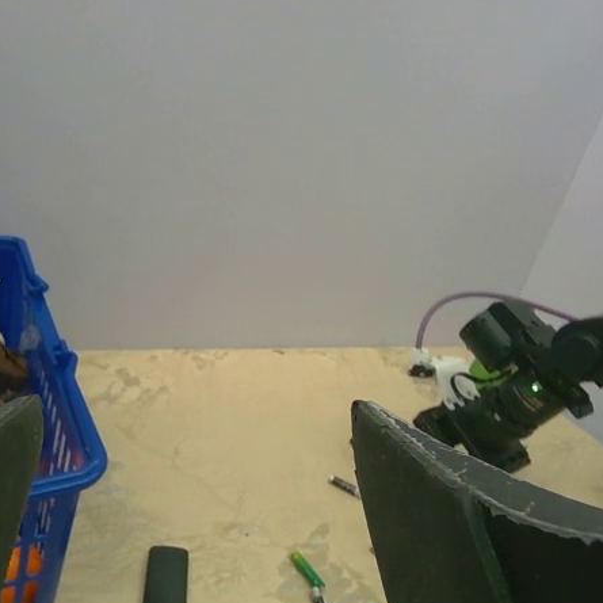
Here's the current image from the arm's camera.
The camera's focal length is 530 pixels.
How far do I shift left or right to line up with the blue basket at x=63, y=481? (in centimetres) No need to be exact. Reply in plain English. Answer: In the left-right direction, the blue basket is displaced from the claw by 8 cm to the left.
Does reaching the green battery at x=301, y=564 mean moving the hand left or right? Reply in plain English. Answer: Horizontally, the green battery at x=301, y=564 is offset from the gripper to the right.
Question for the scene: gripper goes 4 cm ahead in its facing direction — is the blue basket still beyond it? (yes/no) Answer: yes
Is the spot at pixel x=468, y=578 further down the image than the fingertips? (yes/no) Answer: Yes.
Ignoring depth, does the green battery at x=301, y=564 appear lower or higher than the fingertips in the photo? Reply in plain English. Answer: The green battery at x=301, y=564 is lower in the photo.
